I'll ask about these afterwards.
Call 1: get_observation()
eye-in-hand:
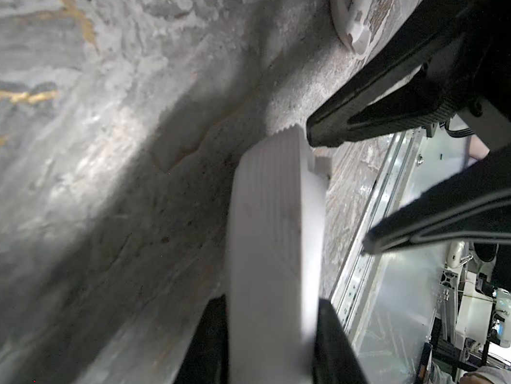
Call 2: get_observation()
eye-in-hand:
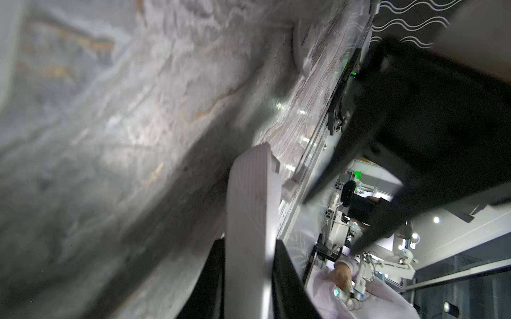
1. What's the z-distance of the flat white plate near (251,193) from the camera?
0.079 m
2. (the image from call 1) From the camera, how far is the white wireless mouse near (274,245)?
0.083 m
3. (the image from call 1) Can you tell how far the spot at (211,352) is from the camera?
0.082 m
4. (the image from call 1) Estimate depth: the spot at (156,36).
0.084 m
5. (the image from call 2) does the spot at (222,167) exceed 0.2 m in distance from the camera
no
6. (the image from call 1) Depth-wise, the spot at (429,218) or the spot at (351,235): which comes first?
the spot at (429,218)
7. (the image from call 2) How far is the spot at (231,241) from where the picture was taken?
0.072 m
